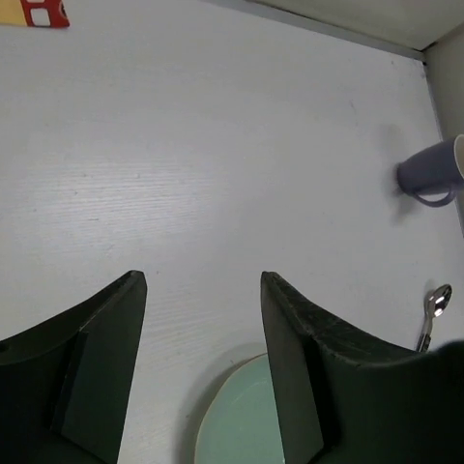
- In order to align with the plate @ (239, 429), should the arm translate left or right?
A) left
B) right
- B)
- What is the depth value of the plate?
A) 40 cm
B) 57 cm
C) 82 cm
D) 117 cm
- A)
